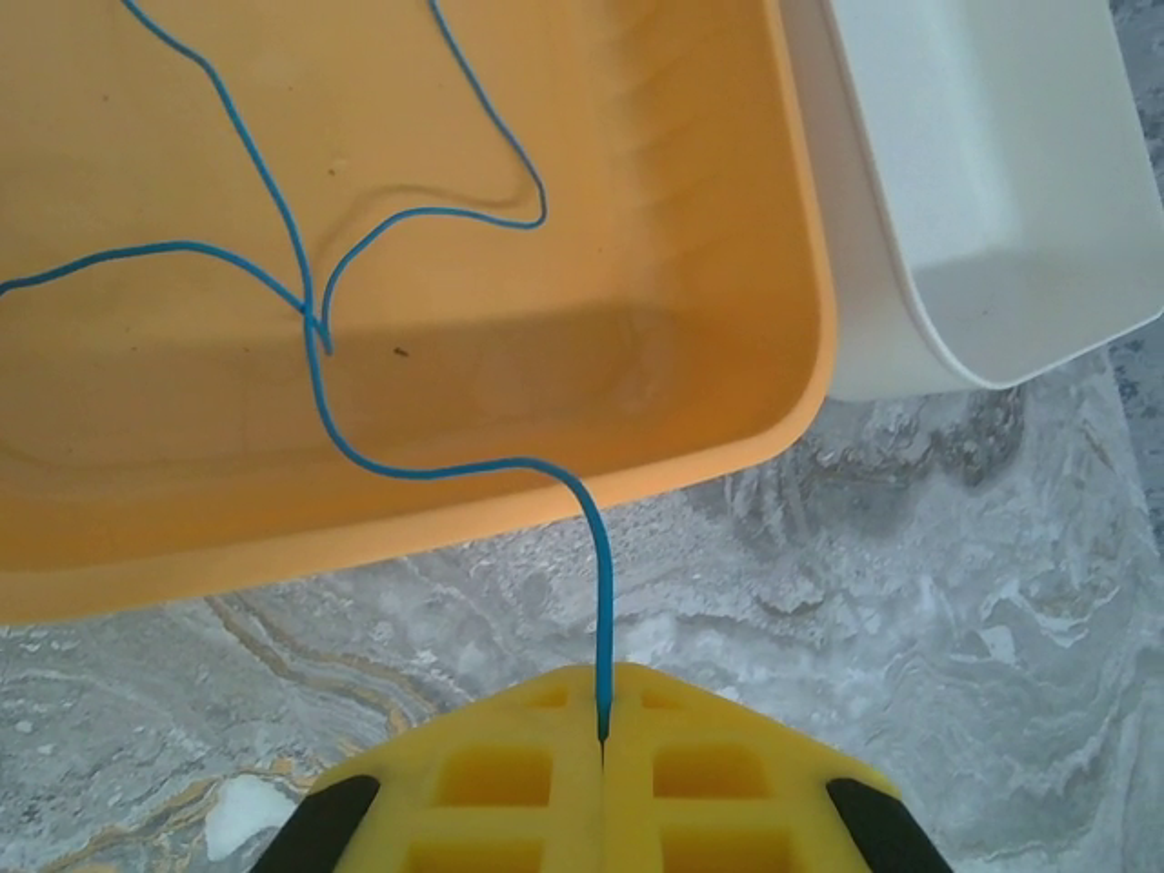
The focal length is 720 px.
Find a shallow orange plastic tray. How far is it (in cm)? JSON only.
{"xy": [641, 344], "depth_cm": 25.6}
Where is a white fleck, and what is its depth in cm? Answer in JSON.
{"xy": [248, 808], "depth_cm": 17.8}
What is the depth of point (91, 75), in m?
0.175
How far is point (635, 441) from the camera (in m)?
0.225
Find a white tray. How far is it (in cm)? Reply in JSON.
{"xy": [992, 210], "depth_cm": 42.4}
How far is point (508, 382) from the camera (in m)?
0.229
